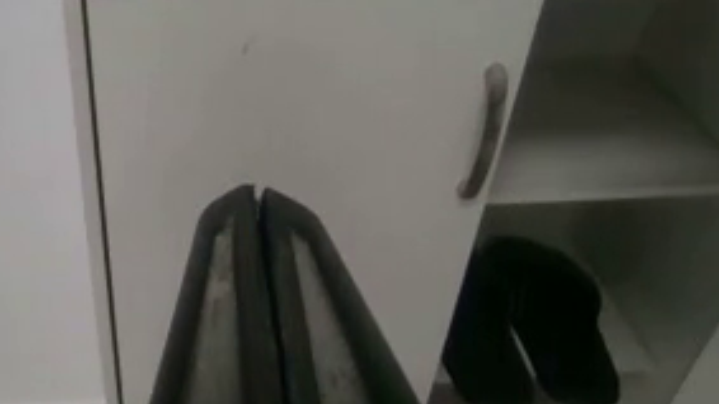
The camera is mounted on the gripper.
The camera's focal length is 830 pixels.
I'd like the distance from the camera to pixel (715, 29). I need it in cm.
62.6
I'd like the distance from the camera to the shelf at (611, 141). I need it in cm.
59.8
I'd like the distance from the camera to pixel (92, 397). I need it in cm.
84.3
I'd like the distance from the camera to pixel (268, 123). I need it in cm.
39.5
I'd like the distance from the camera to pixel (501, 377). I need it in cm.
65.5
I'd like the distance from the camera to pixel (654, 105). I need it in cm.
65.6
